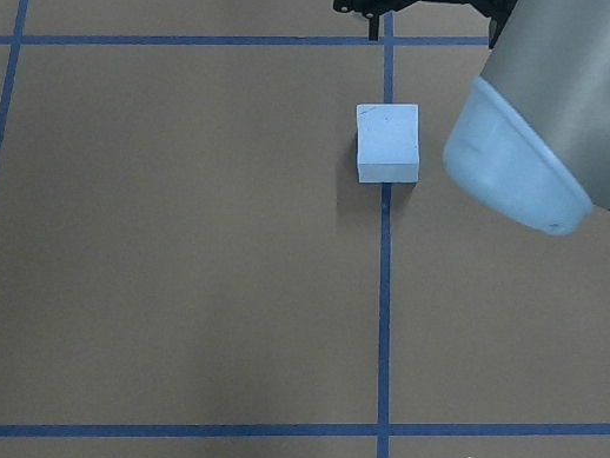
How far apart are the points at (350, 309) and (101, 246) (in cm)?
25.5
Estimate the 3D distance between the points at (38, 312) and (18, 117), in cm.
20.9
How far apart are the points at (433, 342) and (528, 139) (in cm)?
47.4
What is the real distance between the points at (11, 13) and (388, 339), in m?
0.542
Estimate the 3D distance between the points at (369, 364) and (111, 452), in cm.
24.5
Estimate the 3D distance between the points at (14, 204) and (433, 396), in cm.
45.8
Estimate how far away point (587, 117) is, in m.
0.356
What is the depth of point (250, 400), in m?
0.766
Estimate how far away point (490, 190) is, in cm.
36.5
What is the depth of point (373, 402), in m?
0.765
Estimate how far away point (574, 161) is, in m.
0.360
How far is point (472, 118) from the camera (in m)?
0.375
